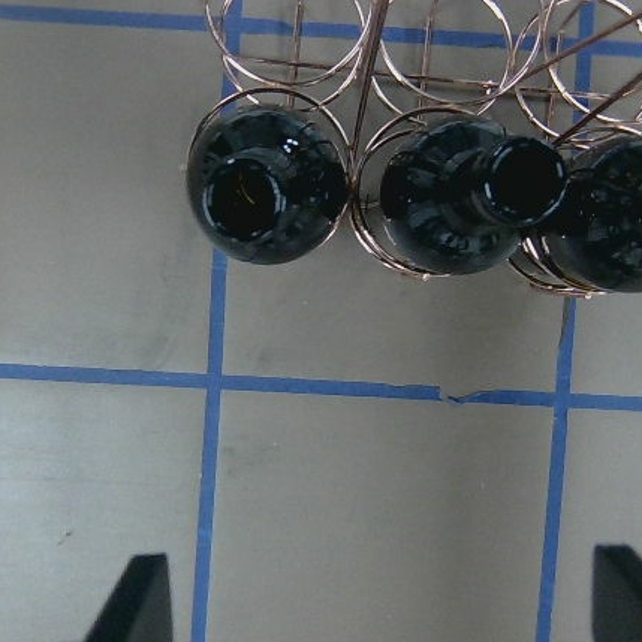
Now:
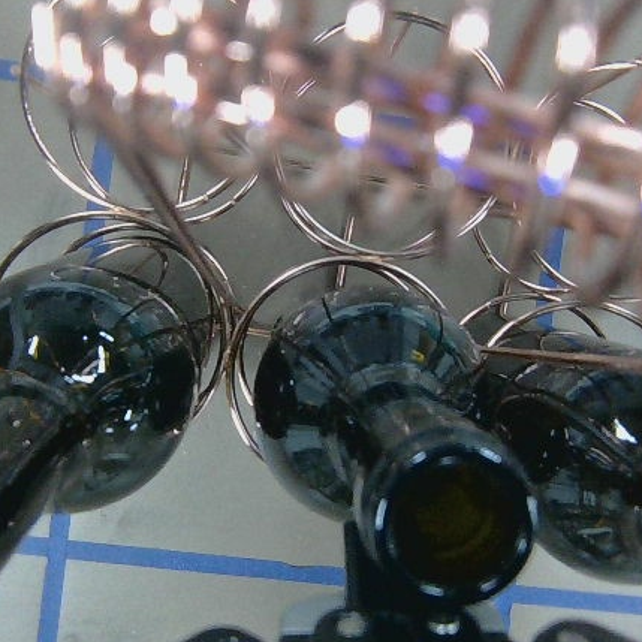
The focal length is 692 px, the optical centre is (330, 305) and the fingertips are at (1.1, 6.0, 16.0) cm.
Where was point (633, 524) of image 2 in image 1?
out of view
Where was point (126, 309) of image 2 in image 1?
[302, 125]
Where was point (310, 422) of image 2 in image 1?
[426, 198]
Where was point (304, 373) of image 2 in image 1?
[413, 176]
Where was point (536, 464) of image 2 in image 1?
[579, 220]
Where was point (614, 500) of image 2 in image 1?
[627, 222]
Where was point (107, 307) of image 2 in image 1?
[289, 123]
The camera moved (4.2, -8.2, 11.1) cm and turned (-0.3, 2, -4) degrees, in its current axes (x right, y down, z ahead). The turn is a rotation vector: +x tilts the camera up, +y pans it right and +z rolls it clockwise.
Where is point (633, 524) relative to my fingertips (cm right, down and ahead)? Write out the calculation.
Same point in image 1: out of view, so can't triangulate
Depth ≈ 18.6 cm
Right of the camera = (x - centre x) * depth / focal length = (633 - 330) * 18.6 / 692 = 8.1 cm
Down from the camera = (y - centre y) * depth / focal length = (524 - 305) * 18.6 / 692 = 5.9 cm
From the fingertips = (right, down, depth) - fingertips = (8.1, 5.9, 18.6) - (1.1, 6.0, 16.0) = (7.0, -0.1, 2.6) cm
Between the fingers? no
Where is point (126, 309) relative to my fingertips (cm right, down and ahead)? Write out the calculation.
Same point in image 1: (302, 125)
Lens distortion: small
Corrected for the turn = (302, 125) rotated by (0.3, -2, 4) degrees = (291, 118)
Disparity in y = 118 - 309 = -191 px
Pixels from centre = 118 - 305 = -187 px
Depth = (focal length * move down - pixels from centre * move ahead) / disparity = (692 * (-8.2) - (-187) * 11.1) / (-191) = (-5674.4 - (-2075.7)) / (-191) = -3598.7 / (-191) = 18.8 cm
Right of the camera = (x - centre x) * depth / focal length = (126 - 330) * 18.8 / 692 = -5.5 cm
Down from the camera = (y - centre y) * depth / focal length = (309 - 305) * 18.8 / 692 = 0.1 cm
From the fingertips = (right, down, depth) - fingertips = (-5.5, 0.1, 18.8) - (1.1, 6.0, 16.0) = (-6.6, -5.9, 2.8) cm
Between the fingers? no
